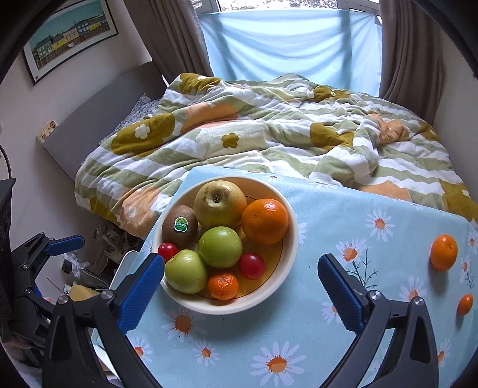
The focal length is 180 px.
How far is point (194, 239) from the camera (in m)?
0.259
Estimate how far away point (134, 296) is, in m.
0.071
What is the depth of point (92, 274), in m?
0.892
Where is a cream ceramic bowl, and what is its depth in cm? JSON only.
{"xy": [291, 248], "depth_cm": 20.0}
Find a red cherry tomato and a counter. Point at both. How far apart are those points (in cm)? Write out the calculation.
Red cherry tomato: at (252, 266), depth ≈ 20.1 cm
Counter: at (329, 343), depth ≈ 15.0 cm
Offset across the image ≈ 13.0 cm
Depth offset = 20.1 − 15.0 = 5.1 cm
Distance = √(offset across the image² + depth offset²) = √(13.0² + 5.1²) = 14.0 cm
